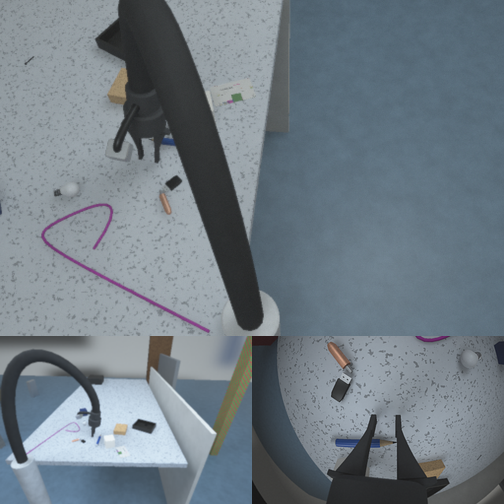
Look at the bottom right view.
### Does the end effector need a leftward or rightward shift to align with the bulb seen at column 470, row 358?
Right

